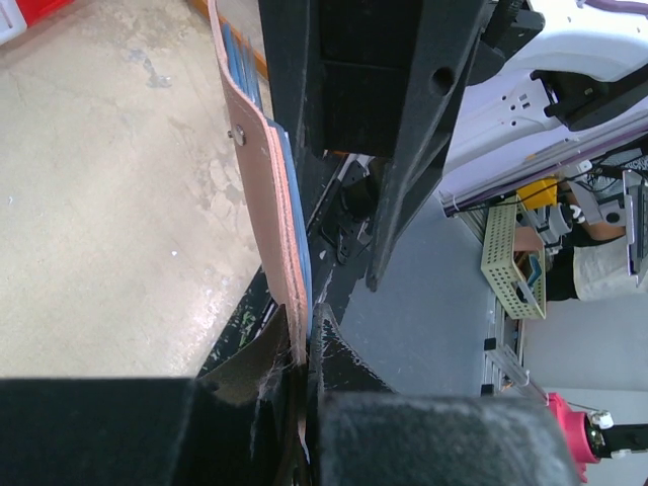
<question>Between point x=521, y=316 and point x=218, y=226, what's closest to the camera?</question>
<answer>Point x=218, y=226</answer>
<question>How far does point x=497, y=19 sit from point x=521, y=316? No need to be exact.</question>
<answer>92 cm</answer>
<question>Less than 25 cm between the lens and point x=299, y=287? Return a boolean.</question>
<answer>True</answer>
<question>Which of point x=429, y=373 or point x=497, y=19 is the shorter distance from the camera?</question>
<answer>Point x=497, y=19</answer>
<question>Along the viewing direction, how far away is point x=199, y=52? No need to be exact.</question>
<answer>56 cm</answer>
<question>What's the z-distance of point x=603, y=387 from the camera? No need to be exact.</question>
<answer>251 cm</answer>
